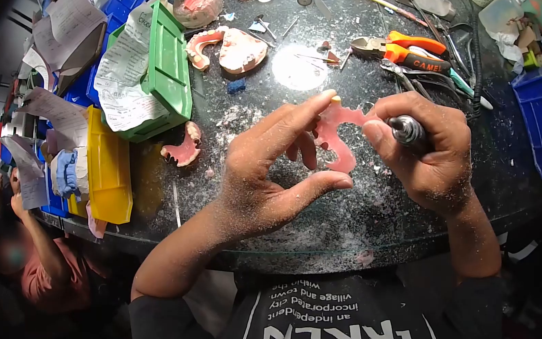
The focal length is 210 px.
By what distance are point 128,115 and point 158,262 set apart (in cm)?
17.9

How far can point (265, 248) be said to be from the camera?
25.3 cm

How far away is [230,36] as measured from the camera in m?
0.225

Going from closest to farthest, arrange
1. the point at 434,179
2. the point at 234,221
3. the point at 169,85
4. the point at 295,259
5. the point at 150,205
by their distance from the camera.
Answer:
the point at 434,179
the point at 234,221
the point at 169,85
the point at 295,259
the point at 150,205

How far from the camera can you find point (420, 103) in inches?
4.10

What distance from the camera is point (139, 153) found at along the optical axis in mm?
276

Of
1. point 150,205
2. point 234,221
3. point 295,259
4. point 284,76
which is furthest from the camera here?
point 284,76

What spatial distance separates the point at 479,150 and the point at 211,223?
1.243ft

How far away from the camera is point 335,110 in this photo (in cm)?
14.3

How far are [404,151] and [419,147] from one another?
0.039 ft

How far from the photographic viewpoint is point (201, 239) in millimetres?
186

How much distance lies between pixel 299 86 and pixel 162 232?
0.548 meters

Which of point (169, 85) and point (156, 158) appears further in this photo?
point (156, 158)

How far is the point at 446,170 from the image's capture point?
0.105 m

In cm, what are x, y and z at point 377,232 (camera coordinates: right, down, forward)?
(13.3, 7.9, 23.2)

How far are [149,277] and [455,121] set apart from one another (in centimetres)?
34.1

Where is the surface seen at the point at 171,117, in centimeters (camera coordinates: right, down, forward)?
(-11.9, -6.1, 22.5)

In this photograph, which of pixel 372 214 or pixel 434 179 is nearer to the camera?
pixel 434 179

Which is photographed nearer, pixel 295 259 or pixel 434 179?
pixel 434 179

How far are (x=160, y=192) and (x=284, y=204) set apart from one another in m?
0.207

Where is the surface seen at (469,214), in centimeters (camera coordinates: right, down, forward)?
(17.9, 4.1, 12.2)

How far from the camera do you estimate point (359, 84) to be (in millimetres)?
229

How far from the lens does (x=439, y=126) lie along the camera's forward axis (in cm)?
9.9
